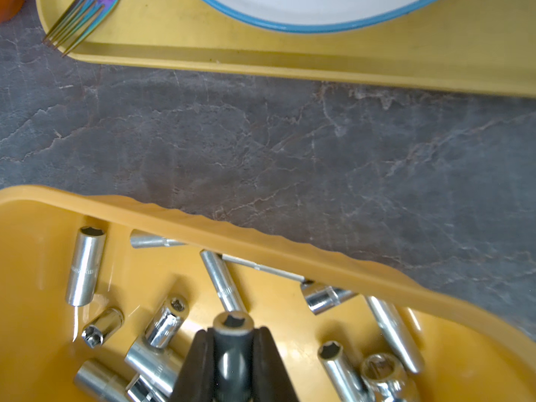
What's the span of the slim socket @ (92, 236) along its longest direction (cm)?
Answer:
5.0 cm
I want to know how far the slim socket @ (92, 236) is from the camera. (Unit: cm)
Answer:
15.9 cm
